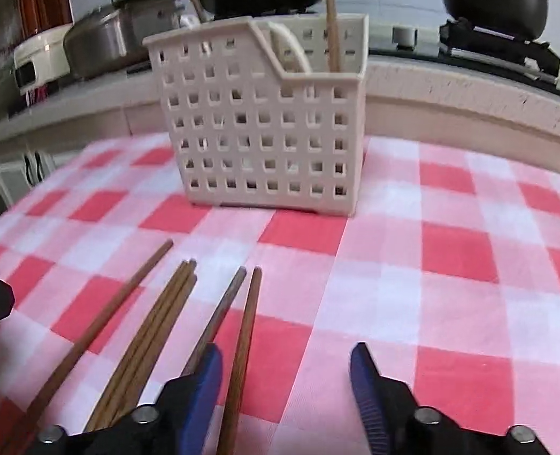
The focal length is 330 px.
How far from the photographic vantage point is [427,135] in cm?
35.2

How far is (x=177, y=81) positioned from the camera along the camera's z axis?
211 millimetres

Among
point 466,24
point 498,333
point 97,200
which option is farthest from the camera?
point 466,24

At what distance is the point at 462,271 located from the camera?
0.624 feet

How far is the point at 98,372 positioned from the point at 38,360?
0.055m

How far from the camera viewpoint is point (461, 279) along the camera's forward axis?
0.185 meters

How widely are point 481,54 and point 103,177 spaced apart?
23.81 inches

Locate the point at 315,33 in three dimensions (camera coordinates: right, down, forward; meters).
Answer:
(0.027, -0.159, 0.234)

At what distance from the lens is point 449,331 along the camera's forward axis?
0.510 ft

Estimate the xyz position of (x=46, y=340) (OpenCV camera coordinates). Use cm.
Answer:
(-15.9, 7.0, 17.2)

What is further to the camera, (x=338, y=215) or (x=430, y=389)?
(x=338, y=215)

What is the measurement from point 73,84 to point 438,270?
1.069 metres

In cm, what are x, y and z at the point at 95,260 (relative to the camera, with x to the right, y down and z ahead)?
(-14.9, 2.2, 23.6)

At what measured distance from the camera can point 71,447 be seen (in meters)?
0.058

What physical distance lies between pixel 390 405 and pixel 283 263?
0.139 m

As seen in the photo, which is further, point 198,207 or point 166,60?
point 198,207

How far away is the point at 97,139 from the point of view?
0.538 m

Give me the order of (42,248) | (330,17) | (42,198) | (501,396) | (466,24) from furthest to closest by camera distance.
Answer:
(466,24), (42,198), (42,248), (330,17), (501,396)

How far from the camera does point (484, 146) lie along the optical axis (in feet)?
1.081

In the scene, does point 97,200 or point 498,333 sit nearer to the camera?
point 498,333

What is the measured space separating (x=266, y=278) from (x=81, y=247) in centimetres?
17.5

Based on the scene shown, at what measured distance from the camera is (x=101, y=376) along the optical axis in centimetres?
15.0

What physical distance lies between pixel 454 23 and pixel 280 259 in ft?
1.702
